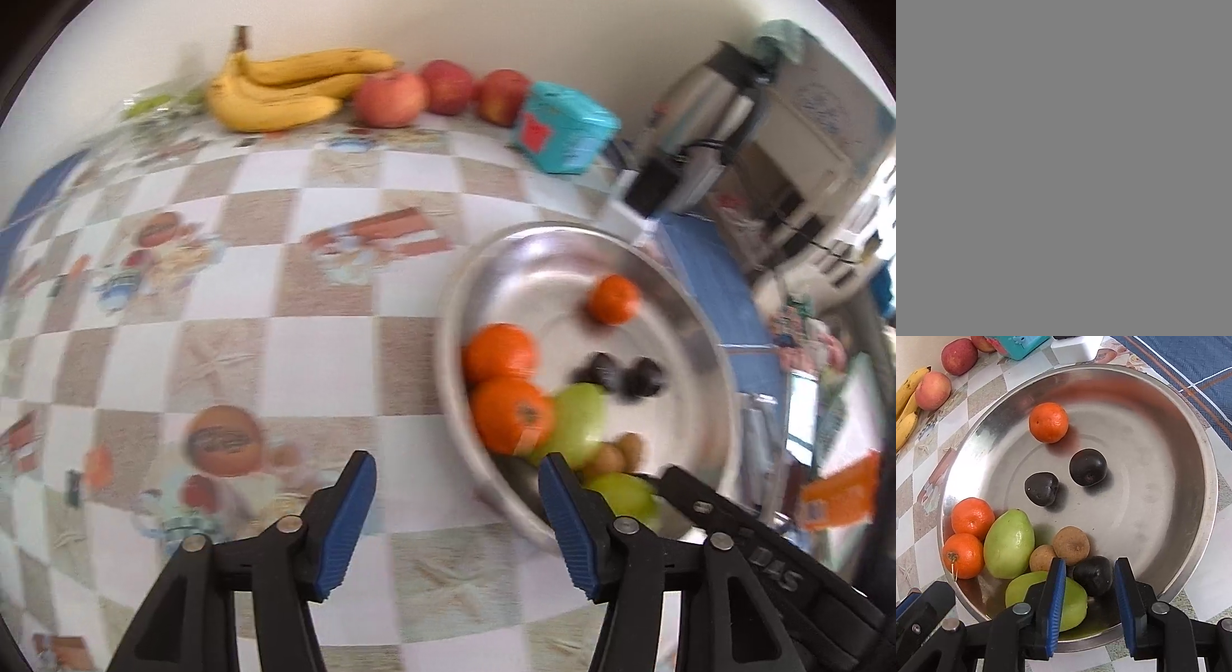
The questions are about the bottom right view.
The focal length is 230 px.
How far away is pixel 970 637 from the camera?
6.7 cm

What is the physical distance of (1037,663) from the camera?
6.00 inches

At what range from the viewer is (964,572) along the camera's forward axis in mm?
160

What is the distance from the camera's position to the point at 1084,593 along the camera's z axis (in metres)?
0.134

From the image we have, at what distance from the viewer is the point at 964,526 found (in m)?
0.184

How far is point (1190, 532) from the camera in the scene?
0.388 ft

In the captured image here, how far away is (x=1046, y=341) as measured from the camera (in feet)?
0.955

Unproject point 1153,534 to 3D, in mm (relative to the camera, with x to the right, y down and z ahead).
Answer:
(61, 21, 149)

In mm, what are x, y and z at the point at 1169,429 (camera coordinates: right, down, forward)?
(76, -55, 152)

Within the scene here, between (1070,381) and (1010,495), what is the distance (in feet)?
0.400

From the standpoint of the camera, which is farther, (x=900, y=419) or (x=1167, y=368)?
(x=900, y=419)

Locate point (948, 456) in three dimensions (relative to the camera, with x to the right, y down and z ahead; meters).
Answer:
(-0.156, -0.063, 0.280)

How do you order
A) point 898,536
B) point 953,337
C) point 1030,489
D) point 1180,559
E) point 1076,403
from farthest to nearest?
1. point 953,337
2. point 898,536
3. point 1076,403
4. point 1030,489
5. point 1180,559

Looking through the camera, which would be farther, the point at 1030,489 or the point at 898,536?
the point at 898,536

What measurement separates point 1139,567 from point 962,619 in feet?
0.576

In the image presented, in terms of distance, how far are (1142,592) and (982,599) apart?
129 millimetres

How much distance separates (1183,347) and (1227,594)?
248mm

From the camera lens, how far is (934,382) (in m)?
0.311

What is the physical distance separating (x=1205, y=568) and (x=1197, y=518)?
40 mm

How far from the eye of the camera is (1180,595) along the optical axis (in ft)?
0.426

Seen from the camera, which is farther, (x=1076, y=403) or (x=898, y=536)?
(x=898, y=536)

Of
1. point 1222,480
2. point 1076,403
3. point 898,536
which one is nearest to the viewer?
point 1222,480

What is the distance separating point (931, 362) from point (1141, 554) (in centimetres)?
54.5
